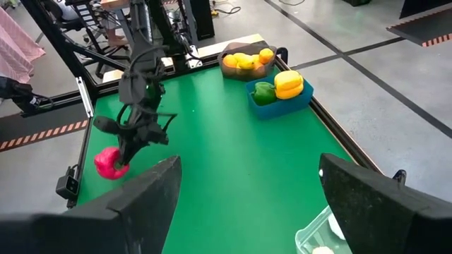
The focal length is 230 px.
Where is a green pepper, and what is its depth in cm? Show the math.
Pixel: (263, 94)
Opposite edges: (261, 82), (265, 104)
Apparent span = sqrt((265 - 261)^2 + (104 - 82)^2) = 22 px
True span ≈ 6.5 cm
Depth = focal length * true span / apparent span = 230 * 6.5 / 22 = 68.0 cm
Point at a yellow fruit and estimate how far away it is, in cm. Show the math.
Pixel: (287, 78)
Opposite edges: (274, 80), (303, 80)
Apparent span = 303 - 274 = 29 px
True span ≈ 8.3 cm
Depth = focal length * true span / apparent span = 230 * 8.3 / 29 = 65.8 cm
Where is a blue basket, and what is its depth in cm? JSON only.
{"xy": [283, 106], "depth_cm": 68.5}
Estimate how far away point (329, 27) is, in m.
2.692
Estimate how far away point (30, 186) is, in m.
1.755
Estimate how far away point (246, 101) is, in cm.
78.7
